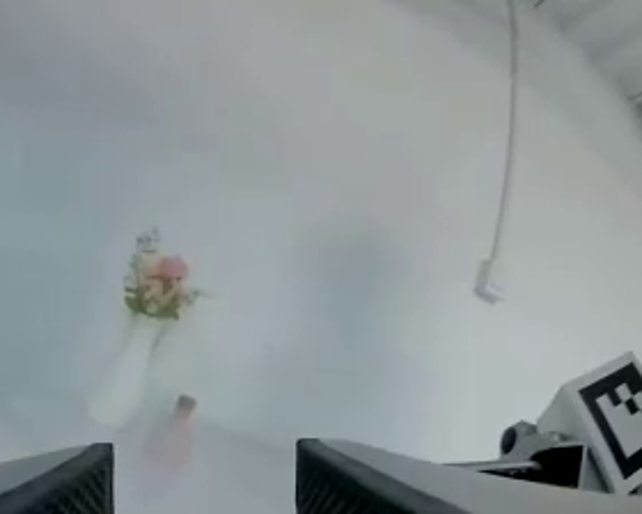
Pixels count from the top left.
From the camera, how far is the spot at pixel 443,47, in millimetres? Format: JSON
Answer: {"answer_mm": 1051}
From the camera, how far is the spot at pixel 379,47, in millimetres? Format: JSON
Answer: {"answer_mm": 960}
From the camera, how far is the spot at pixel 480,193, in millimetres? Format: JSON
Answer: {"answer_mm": 1009}
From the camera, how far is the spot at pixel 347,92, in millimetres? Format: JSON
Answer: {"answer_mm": 897}
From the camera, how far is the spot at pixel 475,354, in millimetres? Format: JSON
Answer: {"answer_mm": 945}
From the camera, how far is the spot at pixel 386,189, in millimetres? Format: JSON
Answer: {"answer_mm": 896}
